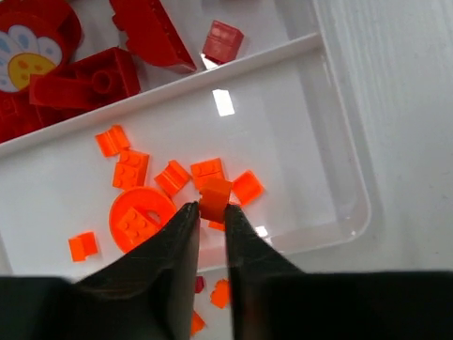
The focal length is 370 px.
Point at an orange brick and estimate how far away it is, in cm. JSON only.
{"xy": [174, 177], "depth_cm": 23.1}
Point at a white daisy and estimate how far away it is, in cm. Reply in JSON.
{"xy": [16, 54], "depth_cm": 20.6}
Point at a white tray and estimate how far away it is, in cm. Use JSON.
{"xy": [7, 202], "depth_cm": 26.9}
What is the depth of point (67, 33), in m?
0.21
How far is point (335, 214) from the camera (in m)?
0.21
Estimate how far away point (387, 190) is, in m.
0.21
